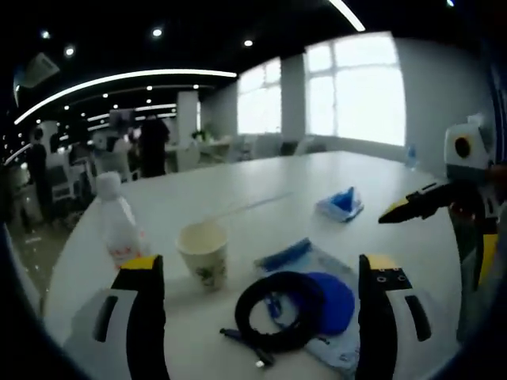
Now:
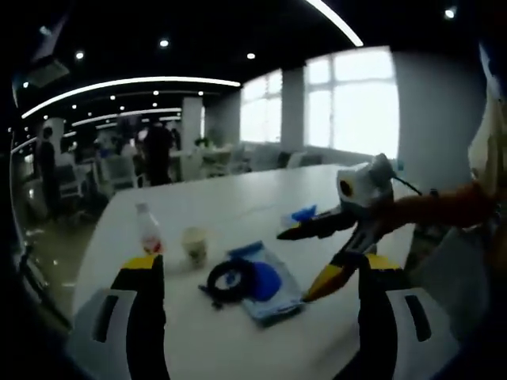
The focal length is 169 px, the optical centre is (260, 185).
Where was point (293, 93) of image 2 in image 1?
[292, 81]
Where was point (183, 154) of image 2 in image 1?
[179, 148]
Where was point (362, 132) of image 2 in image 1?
[367, 119]
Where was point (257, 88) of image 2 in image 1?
[254, 78]
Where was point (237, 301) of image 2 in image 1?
[297, 347]
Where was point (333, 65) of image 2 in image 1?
[334, 51]
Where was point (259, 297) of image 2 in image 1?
[332, 329]
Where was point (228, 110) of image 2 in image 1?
[225, 102]
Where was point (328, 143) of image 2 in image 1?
[331, 131]
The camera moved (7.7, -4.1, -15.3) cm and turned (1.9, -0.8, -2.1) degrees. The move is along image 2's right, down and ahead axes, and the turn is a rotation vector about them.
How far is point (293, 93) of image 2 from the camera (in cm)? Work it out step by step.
Match in image 1: (292, 81)
Lens distortion: too large to triangulate
Depth by eye ≈ 291.9 cm
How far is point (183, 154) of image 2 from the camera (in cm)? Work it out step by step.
Match in image 1: (179, 148)
Lens distortion: too large to triangulate
Depth by eye ≈ 291.0 cm
